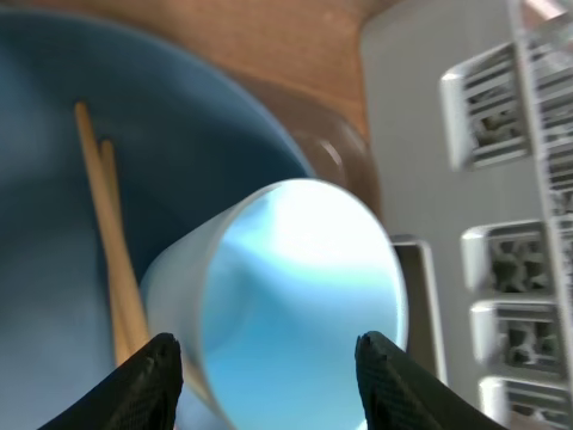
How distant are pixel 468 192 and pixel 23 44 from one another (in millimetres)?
220

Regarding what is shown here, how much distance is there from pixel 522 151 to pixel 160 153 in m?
0.182

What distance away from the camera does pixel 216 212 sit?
0.184 meters

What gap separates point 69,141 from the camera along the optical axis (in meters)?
0.150

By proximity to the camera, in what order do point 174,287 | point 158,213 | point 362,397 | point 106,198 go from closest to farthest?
point 362,397 < point 174,287 < point 106,198 < point 158,213

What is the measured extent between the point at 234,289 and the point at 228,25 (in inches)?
5.82

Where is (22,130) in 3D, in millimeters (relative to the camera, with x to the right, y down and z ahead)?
(-98, -31, 137)

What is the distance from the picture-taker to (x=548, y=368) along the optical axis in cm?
19.5

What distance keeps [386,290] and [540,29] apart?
0.290 m

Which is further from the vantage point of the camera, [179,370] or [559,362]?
[559,362]

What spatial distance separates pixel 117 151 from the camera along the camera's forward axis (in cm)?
16.3

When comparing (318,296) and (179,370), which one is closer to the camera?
(179,370)

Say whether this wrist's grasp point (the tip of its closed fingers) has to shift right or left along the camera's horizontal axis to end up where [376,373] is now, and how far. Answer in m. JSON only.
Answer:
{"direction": "right", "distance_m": 0.025}

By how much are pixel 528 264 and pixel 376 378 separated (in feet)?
0.533

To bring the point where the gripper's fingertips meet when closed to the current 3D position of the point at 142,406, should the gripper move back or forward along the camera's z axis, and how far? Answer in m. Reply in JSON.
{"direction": "back", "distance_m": 0.027}

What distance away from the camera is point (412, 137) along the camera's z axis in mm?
253

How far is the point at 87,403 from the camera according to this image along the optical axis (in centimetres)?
5.9

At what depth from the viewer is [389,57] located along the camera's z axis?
26.9 cm

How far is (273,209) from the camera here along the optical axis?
0.123m

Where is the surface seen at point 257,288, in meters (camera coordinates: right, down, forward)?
(-0.014, 0.034, 0.178)

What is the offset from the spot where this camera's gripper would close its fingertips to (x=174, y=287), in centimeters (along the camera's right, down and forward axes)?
(-2.7, -1.2, 1.9)

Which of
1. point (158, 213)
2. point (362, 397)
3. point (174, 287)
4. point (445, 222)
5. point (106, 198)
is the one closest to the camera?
point (362, 397)

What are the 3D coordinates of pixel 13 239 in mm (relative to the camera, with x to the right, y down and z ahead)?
(-102, 9, 138)

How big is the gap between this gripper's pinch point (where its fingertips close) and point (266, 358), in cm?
6.8

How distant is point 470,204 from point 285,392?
0.153 m

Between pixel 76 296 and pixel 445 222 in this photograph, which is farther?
pixel 445 222

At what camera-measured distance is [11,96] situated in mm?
127
